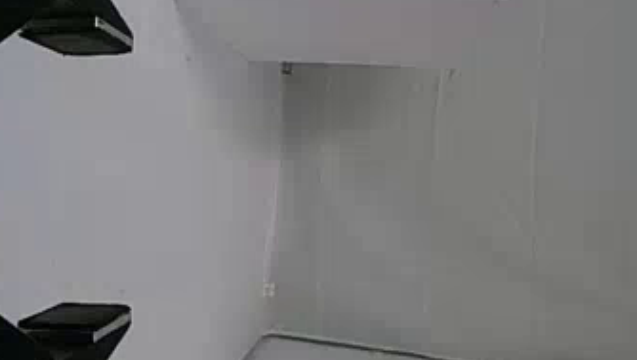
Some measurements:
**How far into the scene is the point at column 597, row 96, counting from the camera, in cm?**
95.5

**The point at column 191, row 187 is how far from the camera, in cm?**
60.7

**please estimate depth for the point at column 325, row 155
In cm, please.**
103.1

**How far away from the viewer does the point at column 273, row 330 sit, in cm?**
105.0

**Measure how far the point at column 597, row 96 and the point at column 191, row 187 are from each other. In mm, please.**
934

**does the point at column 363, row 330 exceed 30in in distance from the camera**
yes

